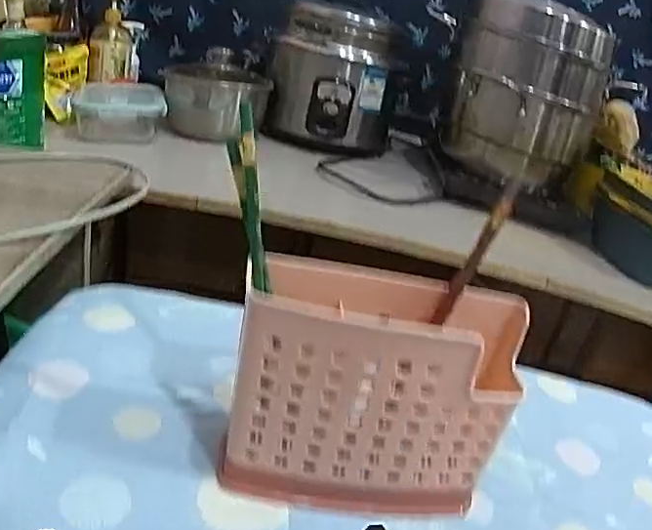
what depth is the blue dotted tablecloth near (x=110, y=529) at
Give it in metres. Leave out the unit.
0.319
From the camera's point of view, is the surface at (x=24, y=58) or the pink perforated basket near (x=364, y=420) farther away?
surface at (x=24, y=58)
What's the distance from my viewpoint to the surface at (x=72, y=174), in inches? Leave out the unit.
26.5
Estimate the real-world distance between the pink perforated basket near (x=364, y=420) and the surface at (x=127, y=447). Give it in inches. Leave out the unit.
6.6
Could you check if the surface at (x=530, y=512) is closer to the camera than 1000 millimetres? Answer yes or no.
Yes.
